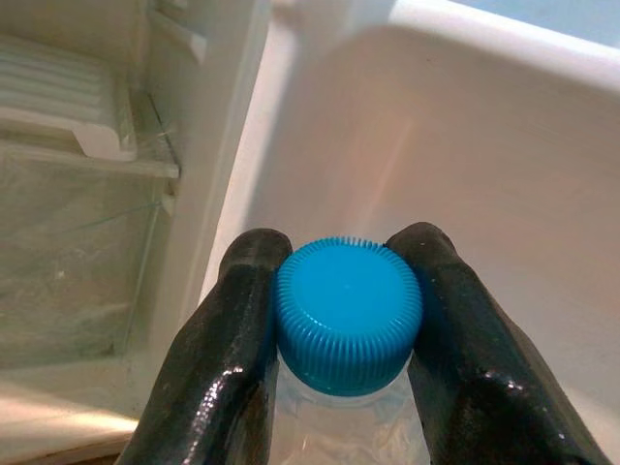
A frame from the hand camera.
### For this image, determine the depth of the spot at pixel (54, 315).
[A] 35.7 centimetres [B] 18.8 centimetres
A

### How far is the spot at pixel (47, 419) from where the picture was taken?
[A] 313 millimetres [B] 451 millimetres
A

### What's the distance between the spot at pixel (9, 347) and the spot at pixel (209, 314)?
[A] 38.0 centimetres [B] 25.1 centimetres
A

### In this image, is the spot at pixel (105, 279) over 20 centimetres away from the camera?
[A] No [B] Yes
B

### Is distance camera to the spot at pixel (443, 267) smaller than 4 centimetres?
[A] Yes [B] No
B

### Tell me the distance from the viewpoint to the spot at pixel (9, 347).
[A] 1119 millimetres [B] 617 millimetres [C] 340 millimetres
C

